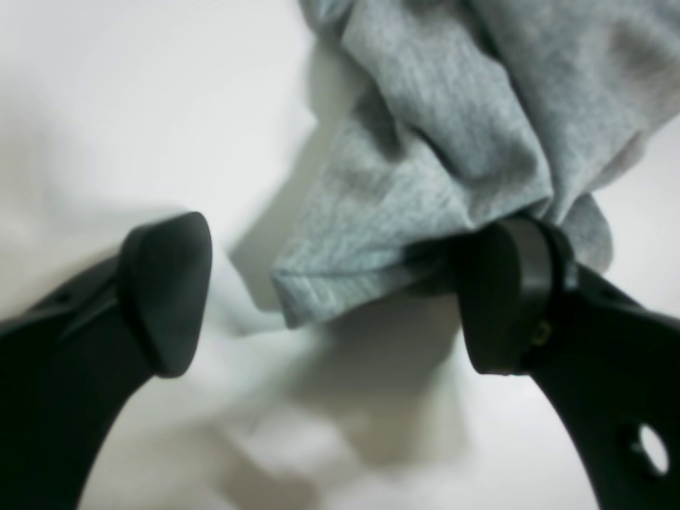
From where the picture was taken, the surface at (212, 77) is about 14 centimeters away.
Seen from the camera, the T-shirt at (448, 128) lies at a depth of 9 centimeters.
The depth of the surface at (328, 465) is 12 centimeters.
From where the picture was taken, the surface at (7, 207) is about 13 centimeters away.
The distance between the lens and the surface at (297, 448) is 12 centimeters.
The photo places the surface at (207, 191) at a depth of 13 centimeters.
